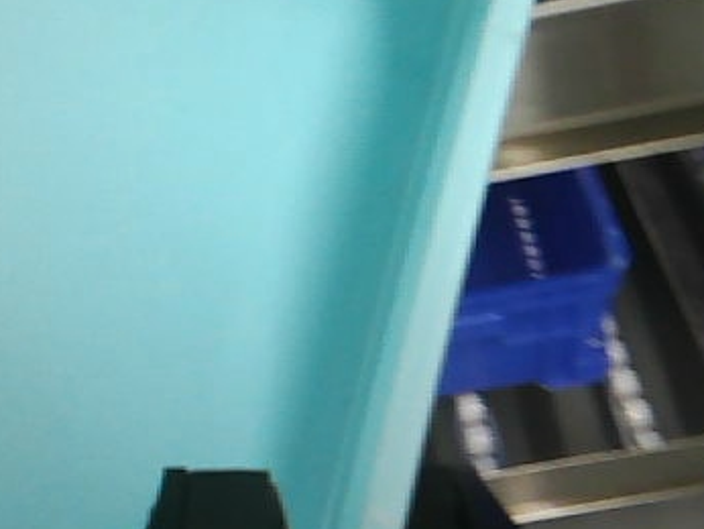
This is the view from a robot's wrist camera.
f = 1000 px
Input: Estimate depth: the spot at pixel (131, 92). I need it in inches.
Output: about 7.3 in
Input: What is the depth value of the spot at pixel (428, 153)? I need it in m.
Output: about 0.163 m
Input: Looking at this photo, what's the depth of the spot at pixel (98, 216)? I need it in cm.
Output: about 18.0 cm
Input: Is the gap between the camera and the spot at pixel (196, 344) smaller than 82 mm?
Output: no
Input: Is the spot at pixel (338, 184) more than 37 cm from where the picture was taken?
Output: no
